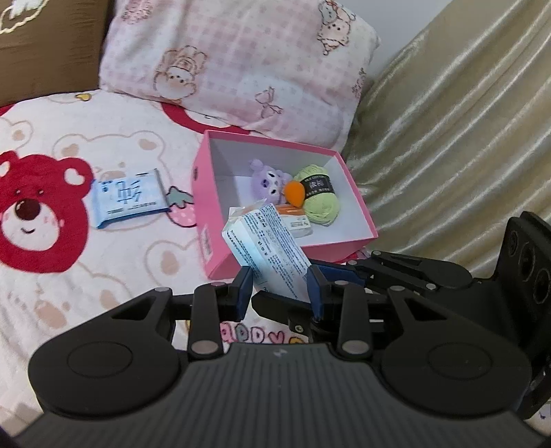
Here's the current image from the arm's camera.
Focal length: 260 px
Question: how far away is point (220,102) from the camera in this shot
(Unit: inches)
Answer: About 20.5 in from the camera.

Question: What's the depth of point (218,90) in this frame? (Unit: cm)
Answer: About 50.0 cm.

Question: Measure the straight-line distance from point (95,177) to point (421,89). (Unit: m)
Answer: I get 0.931 m.

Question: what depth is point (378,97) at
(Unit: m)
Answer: I'd say 0.833 m.

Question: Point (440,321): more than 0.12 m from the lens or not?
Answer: no

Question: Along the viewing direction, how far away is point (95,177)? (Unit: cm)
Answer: I'd estimate 34.6 cm.

